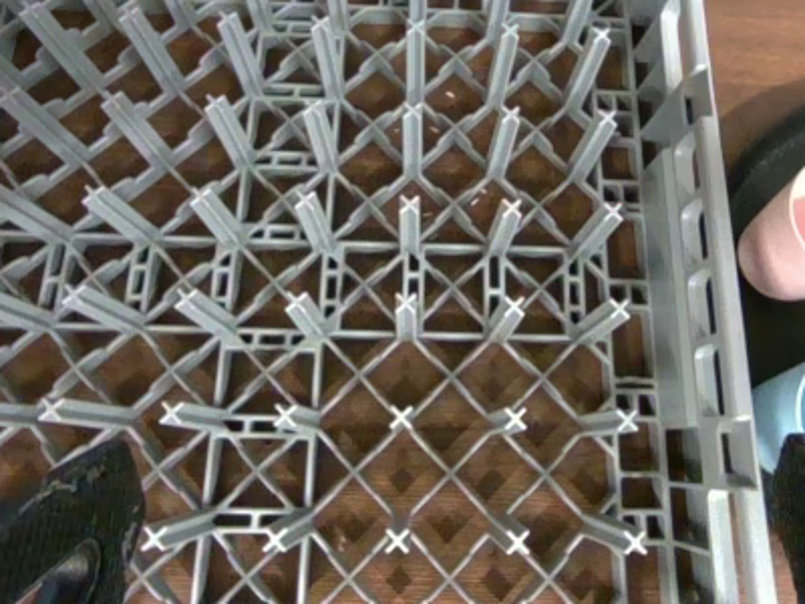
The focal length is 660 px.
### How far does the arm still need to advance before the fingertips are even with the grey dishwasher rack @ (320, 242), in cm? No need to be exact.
I'd say 28 cm.

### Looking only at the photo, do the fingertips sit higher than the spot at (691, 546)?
Yes.

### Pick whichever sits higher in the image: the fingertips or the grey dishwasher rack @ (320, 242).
In the image, the grey dishwasher rack @ (320, 242) appears higher than the fingertips.

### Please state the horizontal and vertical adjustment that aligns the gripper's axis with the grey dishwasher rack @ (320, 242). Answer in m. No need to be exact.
Move the gripper 0.09 m to the left and 0.10 m down.

